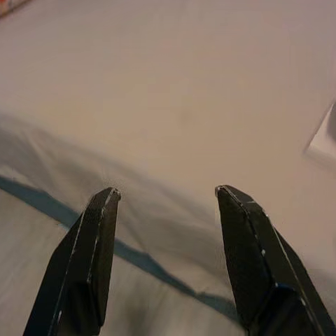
Point (233,101) sits deeper in the scene than point (81,225), by 40.3 cm.
Looking at point (68,281) and point (335,113), what sits nearer the lens is point (68,281).
The distance of point (335,113) from point (68,281) is about 51.5 cm.
Comparing how far point (85,319) and point (119,176) are from the camera, the nearer is point (85,319).
The image puts point (275,269) at a depth of 7.1 cm.
The actual distance between point (119,176) and point (275,269) is close to 35.7 cm.
